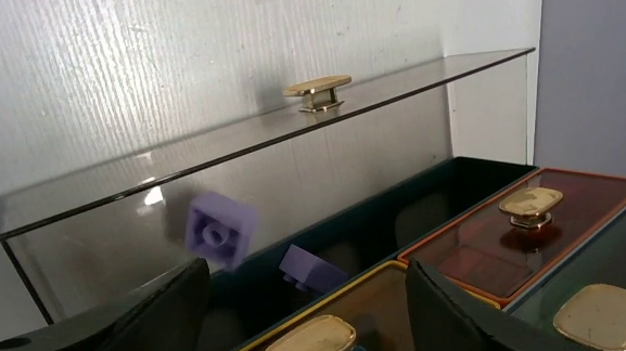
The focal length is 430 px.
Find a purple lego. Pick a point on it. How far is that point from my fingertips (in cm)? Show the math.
Where the fingertips would meet: at (306, 267), depth ≈ 14.9 cm
Purple lego: at (306, 270), depth ≈ 27.2 cm
Ahead = object depth - fingertip depth = 27.2 - 14.9 = 12.3 cm
Right of the fingertips ≈ -0.5 cm
Down from the fingertips ≈ 1.6 cm
Total distance = √(ahead² + right² + down²) = √(12.3² + (-0.5)² + 1.6²) = 12.4 cm
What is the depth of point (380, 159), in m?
0.34
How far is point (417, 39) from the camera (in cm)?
33.0
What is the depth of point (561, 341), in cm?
8.0
